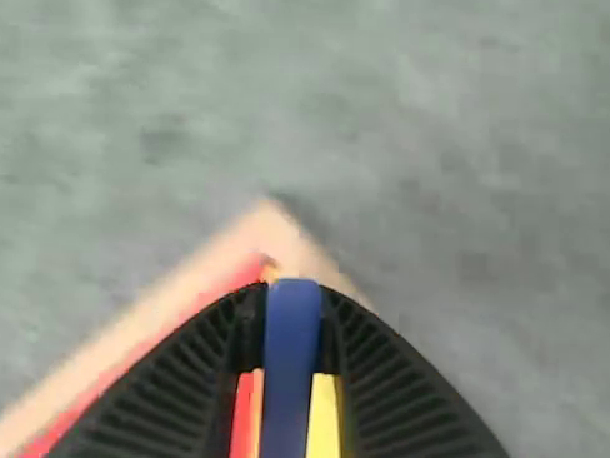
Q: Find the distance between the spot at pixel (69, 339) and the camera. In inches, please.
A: 6.4
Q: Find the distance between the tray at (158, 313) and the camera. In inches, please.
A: 6.1
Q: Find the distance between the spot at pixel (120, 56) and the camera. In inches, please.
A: 5.6
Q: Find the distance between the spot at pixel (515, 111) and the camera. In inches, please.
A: 5.8
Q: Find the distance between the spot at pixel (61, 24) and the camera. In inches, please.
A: 5.5
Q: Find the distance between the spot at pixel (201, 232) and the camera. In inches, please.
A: 6.1
